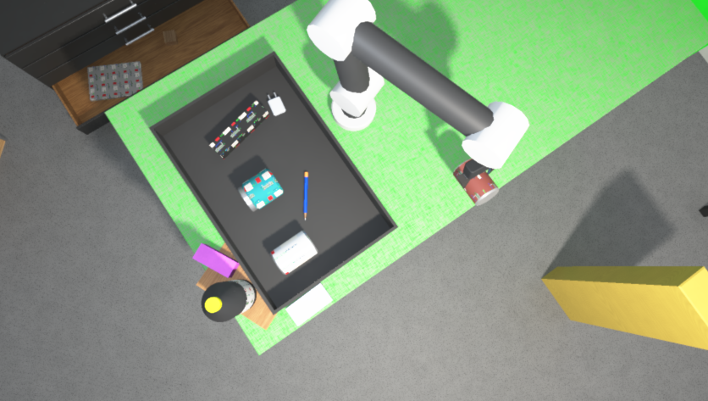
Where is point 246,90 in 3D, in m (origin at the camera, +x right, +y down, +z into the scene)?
(-0.313, -0.321, 1.320)

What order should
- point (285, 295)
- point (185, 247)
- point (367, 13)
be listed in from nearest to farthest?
point (367, 13) → point (285, 295) → point (185, 247)

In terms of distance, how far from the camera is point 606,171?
7.463 feet

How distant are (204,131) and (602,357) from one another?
6.689ft

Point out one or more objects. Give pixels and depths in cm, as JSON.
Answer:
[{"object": "plug", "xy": [276, 105], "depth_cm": 130.3}, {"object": "can", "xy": [478, 186], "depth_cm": 116.6}, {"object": "block", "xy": [216, 260], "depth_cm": 119.8}, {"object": "jar", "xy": [260, 190], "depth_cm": 119.8}]

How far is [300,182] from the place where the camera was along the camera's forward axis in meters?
1.291

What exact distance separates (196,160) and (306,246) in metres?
0.406

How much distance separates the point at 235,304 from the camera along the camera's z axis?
3.263 feet

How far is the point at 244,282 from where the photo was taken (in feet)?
3.814

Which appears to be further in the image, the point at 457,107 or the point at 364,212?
the point at 364,212

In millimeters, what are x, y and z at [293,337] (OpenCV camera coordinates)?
(-276, 625, 2063)

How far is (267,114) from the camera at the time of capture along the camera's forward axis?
1.290 metres

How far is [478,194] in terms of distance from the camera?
1166 millimetres

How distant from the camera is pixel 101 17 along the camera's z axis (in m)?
1.791

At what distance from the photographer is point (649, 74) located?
4.644ft

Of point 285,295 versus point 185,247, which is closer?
point 285,295

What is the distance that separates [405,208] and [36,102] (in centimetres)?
191.4

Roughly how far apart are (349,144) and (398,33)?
1.251 feet
